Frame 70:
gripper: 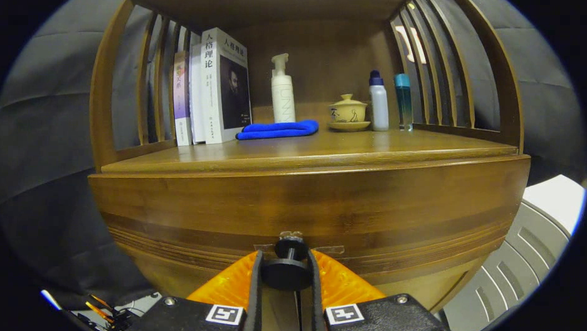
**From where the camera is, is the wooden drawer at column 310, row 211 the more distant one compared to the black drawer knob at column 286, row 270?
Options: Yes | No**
Yes

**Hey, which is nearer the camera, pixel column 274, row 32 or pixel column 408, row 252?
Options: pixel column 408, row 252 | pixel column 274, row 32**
pixel column 408, row 252

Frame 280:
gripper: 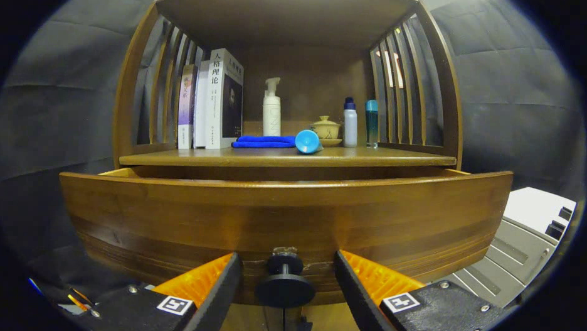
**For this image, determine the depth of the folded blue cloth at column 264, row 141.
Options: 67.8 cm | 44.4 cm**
44.4 cm

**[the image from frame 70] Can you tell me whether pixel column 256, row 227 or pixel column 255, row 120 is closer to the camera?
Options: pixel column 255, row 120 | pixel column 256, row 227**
pixel column 256, row 227

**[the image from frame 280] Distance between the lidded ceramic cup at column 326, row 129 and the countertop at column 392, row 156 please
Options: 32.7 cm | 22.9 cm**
22.9 cm

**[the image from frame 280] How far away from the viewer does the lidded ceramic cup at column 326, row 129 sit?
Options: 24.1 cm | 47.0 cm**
47.0 cm

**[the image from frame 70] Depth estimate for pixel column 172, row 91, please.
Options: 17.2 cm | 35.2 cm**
35.2 cm

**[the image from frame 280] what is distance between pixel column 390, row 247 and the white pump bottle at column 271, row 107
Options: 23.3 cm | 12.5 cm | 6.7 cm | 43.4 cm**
43.4 cm

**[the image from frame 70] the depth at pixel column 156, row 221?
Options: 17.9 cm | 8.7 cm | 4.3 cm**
17.9 cm

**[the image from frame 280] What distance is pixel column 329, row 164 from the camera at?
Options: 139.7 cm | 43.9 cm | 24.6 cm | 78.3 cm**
24.6 cm

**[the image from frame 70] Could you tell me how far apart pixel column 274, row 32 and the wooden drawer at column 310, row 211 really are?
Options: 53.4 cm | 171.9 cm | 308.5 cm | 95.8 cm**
53.4 cm

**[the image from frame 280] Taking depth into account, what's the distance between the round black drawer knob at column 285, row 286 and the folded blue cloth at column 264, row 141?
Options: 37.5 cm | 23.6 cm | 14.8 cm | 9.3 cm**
37.5 cm

